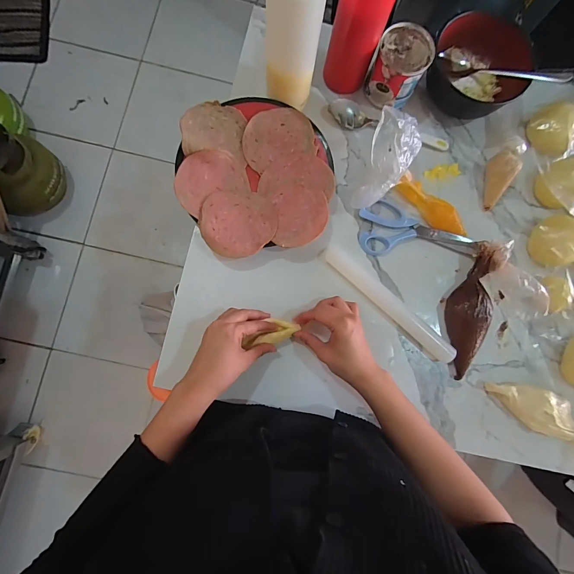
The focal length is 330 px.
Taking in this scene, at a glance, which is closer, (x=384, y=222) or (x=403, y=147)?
(x=403, y=147)

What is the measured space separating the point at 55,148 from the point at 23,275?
0.53m

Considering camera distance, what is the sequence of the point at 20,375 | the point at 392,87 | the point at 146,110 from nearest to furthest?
the point at 392,87, the point at 20,375, the point at 146,110

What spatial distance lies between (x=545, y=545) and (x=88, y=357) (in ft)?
6.27

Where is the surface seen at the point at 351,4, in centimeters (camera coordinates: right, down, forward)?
(7.5, -32.8, 38.4)

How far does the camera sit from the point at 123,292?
4.112 feet

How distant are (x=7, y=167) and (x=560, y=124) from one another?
4.674 feet

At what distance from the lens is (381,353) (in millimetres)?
473

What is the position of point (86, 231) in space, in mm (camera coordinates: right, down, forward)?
(-800, -221, 1313)

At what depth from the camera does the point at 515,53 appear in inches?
18.86

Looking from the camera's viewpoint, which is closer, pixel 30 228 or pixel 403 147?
pixel 403 147

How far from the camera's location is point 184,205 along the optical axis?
0.45m

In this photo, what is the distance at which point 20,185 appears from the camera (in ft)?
3.58

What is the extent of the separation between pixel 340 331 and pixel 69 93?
1.62 meters

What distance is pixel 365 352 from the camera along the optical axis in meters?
0.41

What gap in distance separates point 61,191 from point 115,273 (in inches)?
14.56

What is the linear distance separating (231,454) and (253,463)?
2.6cm

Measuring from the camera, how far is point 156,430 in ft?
1.18

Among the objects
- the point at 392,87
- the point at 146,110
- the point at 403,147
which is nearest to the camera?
the point at 403,147

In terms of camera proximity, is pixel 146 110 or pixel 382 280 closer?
pixel 382 280

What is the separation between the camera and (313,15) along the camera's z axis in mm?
358

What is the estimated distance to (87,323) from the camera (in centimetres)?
125.8

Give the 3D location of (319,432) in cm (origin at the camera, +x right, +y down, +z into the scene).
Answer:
(3.4, 15.2, 34.5)
